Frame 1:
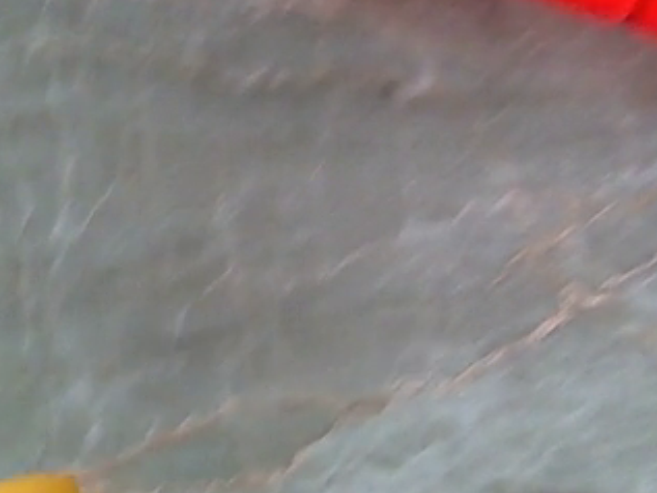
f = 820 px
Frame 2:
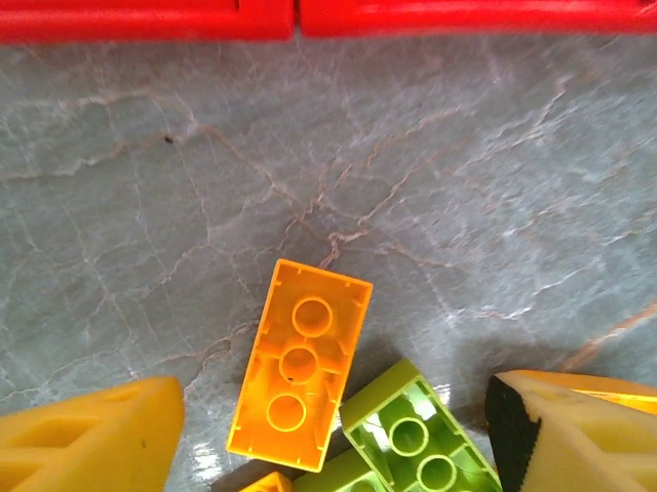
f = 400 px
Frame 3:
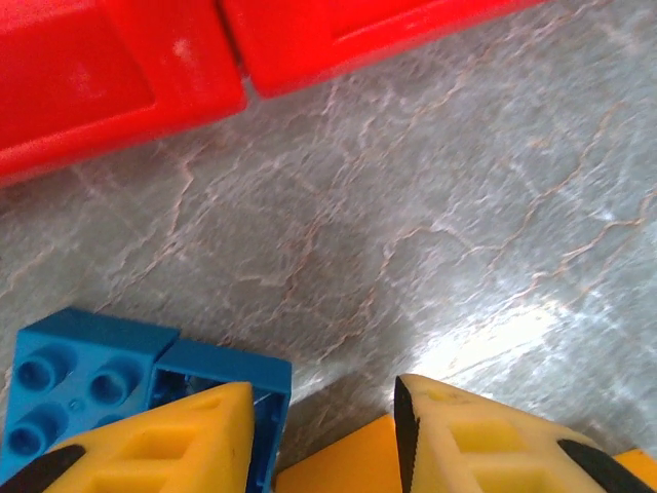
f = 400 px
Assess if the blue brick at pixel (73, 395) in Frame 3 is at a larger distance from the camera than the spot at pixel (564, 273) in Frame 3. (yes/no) no
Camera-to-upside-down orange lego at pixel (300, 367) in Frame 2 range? 132 millimeters
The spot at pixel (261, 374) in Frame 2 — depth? 133 millimeters
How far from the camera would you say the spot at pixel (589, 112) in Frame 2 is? 155 millimeters
